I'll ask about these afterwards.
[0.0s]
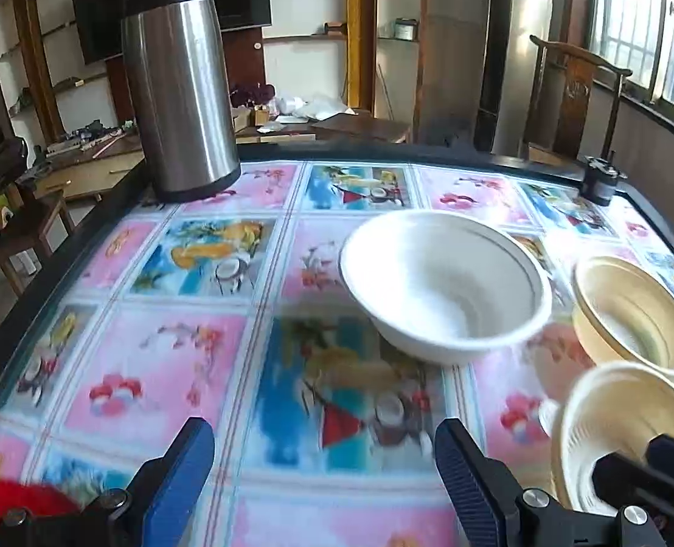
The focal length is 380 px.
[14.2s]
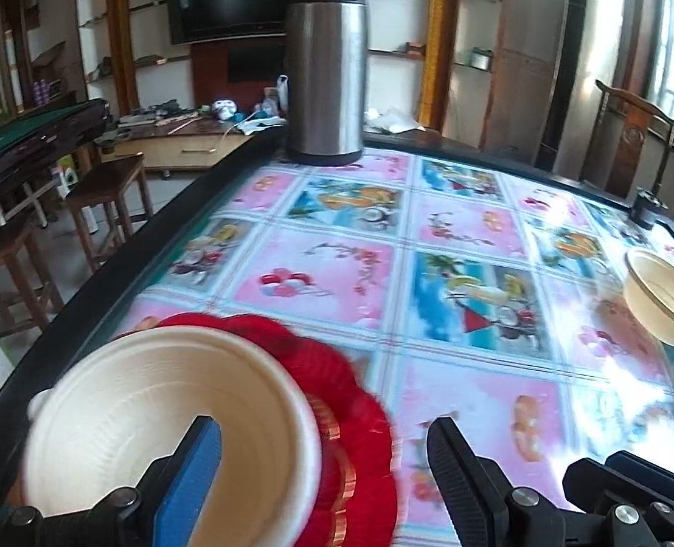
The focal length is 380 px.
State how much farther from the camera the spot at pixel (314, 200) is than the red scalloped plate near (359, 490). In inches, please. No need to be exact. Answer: 12 in.
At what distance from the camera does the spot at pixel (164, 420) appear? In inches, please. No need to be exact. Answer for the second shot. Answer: 7 in.
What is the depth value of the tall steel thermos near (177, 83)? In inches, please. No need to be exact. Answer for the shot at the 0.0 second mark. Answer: 15 in.
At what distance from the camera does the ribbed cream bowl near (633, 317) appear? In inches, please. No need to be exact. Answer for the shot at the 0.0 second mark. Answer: 11 in.
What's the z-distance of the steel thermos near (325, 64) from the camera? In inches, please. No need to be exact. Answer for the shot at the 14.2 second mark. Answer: 19 in.
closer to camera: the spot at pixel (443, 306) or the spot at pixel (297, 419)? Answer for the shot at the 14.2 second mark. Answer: The spot at pixel (297, 419).
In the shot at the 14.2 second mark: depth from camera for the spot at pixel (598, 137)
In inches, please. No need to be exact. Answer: 53 in.
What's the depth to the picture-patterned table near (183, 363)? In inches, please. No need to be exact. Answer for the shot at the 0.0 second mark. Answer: 10 in.
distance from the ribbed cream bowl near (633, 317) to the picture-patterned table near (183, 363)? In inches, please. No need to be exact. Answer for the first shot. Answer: 16 in.
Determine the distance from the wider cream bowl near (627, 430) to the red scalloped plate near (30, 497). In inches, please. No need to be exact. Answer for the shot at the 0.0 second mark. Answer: 15 in.
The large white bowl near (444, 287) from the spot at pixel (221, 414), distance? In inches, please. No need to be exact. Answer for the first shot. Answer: 8 in.
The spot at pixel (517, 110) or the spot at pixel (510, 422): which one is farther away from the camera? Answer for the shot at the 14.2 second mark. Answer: The spot at pixel (517, 110).
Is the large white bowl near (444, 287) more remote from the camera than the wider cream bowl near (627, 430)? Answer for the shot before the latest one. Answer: Yes.
